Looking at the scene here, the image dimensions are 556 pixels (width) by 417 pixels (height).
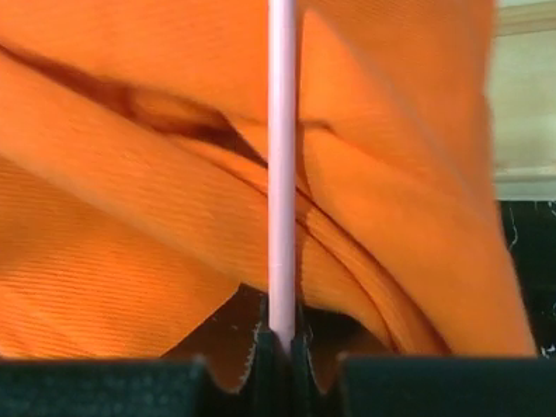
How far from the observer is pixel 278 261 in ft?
0.330

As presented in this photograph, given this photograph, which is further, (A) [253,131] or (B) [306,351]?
(A) [253,131]

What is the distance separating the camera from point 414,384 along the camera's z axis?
0.108 feet

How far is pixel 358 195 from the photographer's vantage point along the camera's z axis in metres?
0.105

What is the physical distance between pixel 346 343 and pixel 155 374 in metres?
0.056

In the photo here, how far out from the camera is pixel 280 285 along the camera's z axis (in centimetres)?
10.0

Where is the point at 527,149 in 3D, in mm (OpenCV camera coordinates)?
(261, -62, 567)

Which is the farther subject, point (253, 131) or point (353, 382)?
point (253, 131)

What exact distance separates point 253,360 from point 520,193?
526 millimetres

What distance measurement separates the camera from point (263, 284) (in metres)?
0.108

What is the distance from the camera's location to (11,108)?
0.319 ft

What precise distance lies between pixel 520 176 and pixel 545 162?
0.026 meters

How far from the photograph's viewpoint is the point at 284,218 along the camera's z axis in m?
0.100

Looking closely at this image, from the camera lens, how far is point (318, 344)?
8.5 cm

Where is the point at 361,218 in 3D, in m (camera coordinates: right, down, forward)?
(0.016, 0.002, 0.106)

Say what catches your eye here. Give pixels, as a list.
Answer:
- thin pink hanger (280, 101)

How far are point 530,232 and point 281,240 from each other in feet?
1.633

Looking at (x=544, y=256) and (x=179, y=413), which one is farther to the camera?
(x=544, y=256)
